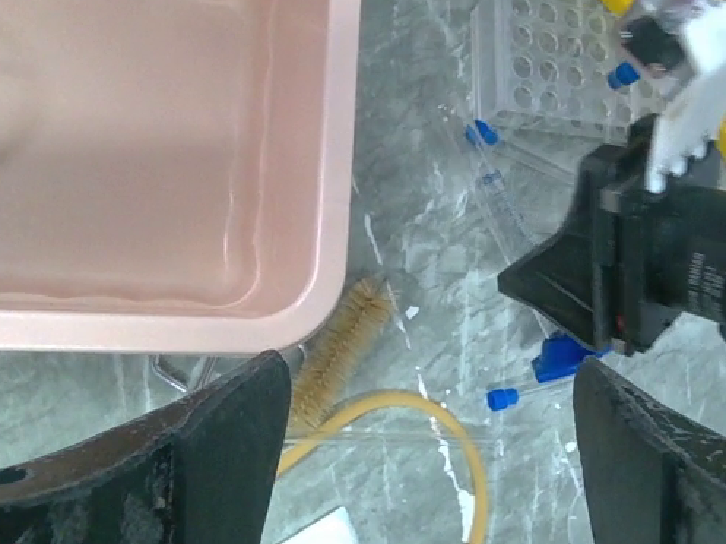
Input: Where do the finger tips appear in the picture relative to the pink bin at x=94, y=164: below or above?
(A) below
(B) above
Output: A
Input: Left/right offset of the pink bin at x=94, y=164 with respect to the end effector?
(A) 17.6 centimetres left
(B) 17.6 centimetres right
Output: A
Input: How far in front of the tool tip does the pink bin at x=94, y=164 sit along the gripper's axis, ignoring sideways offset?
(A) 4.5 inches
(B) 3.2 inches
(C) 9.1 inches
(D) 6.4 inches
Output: D
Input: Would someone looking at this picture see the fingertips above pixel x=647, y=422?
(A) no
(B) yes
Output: B
